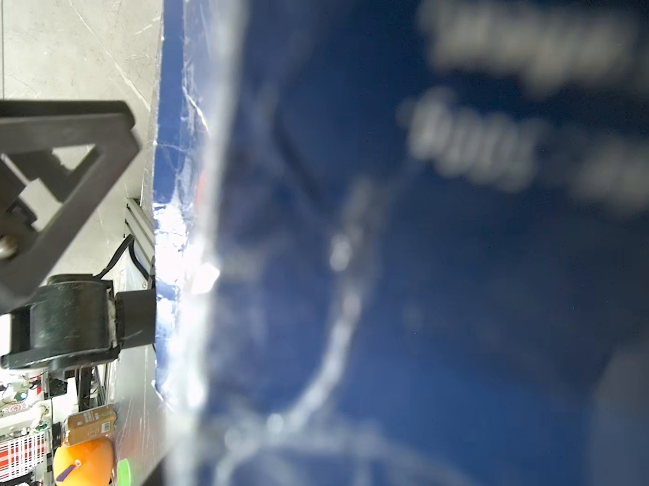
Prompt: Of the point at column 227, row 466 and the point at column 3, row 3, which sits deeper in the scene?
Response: The point at column 3, row 3 is farther.

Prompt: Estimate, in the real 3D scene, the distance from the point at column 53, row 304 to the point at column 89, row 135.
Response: About 0.247m apart.

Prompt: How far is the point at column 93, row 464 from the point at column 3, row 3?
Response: ~0.731m

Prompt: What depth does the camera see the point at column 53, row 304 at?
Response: 0.282m from the camera.

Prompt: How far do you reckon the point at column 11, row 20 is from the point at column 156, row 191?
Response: 0.518m or so.

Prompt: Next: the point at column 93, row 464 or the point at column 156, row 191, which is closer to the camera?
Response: The point at column 156, row 191 is in front.

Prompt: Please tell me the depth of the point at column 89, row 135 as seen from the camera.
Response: I'd say 0.121m.

